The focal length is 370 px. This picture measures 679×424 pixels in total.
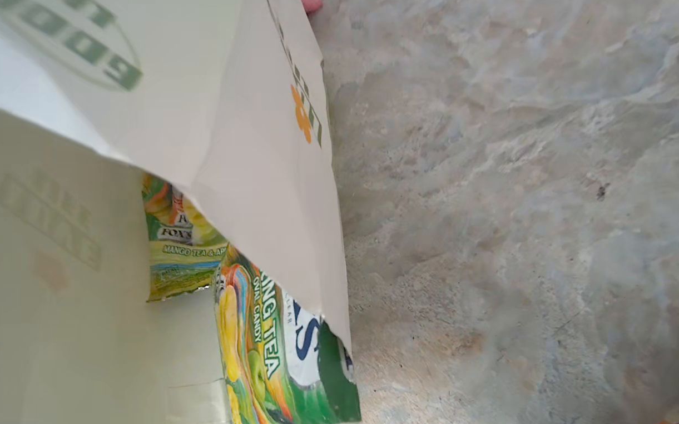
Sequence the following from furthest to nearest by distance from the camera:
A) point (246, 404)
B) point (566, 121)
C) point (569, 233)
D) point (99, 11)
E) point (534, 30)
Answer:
point (534, 30)
point (566, 121)
point (569, 233)
point (246, 404)
point (99, 11)

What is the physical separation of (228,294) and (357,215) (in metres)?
0.114

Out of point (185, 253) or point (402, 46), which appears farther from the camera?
point (402, 46)

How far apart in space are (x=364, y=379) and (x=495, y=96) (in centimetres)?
20.7

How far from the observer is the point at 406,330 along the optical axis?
233 mm

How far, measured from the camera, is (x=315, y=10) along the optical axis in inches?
15.18

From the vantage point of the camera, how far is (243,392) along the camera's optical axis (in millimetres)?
176

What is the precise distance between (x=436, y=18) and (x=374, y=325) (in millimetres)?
241

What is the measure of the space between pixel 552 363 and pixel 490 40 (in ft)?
0.734

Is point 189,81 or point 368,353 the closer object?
point 189,81

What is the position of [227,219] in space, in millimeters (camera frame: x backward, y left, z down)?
(-88, 27, 2)

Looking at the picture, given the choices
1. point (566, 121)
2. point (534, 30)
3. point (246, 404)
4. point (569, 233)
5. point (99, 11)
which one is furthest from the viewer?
point (534, 30)

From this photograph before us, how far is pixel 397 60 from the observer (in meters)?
0.329

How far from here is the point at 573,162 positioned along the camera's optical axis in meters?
0.250

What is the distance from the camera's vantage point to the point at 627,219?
22.7cm

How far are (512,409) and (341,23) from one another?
32.3 cm

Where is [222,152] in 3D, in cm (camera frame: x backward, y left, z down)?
(-9.5, 3.0, -1.3)

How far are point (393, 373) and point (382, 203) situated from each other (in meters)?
0.112

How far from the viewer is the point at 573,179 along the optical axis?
246mm

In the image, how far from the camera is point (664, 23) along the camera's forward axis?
0.275m

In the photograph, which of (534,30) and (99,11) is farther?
(534,30)

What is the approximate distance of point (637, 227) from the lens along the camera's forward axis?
0.223m

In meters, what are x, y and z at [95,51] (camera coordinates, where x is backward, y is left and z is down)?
(-0.078, 0.049, -0.029)
